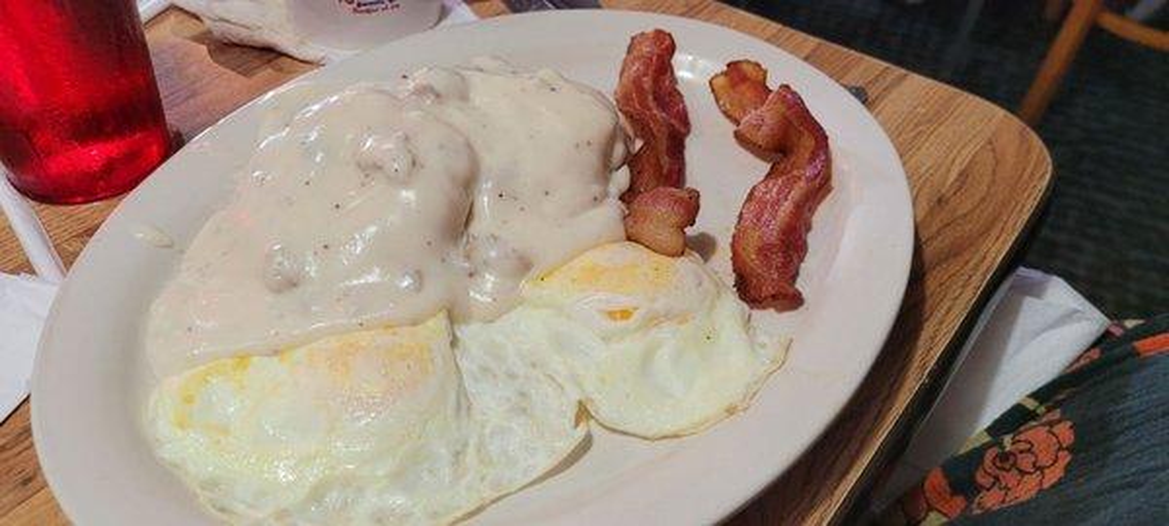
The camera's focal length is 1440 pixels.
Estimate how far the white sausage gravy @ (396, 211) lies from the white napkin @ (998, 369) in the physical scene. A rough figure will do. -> I get 10 inches.
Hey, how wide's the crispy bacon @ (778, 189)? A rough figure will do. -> Best guess: 1 inch.
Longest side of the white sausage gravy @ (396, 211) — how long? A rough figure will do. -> My estimate is 7 inches.
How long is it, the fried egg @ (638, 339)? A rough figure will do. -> I'd guess 4 inches.
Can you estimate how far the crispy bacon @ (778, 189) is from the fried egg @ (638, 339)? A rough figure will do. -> About 3 inches, straight-line.
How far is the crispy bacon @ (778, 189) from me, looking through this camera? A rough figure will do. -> It's about 20 inches away.
